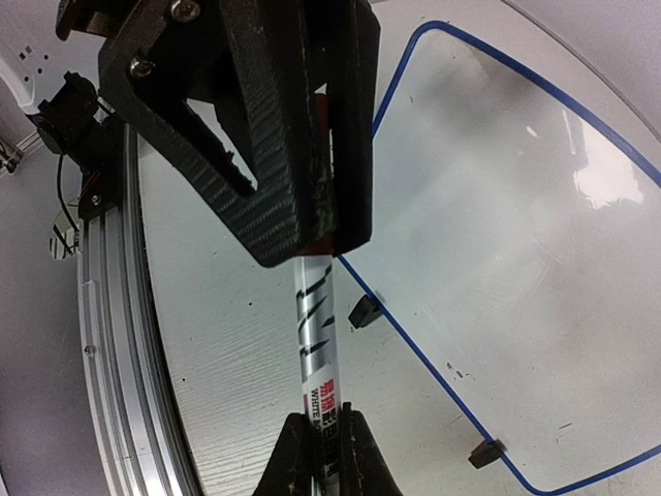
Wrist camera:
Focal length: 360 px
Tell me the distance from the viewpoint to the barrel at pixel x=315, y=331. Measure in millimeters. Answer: About 87 millimeters.
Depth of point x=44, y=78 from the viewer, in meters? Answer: Looks like 0.285 meters.
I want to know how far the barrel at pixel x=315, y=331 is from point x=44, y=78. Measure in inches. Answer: Somewhere around 16.8 inches.
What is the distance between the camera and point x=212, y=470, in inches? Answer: Estimated at 10.7 inches.
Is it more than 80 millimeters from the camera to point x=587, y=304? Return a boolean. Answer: true
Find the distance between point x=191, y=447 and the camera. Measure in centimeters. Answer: Depth: 28.2 centimeters.
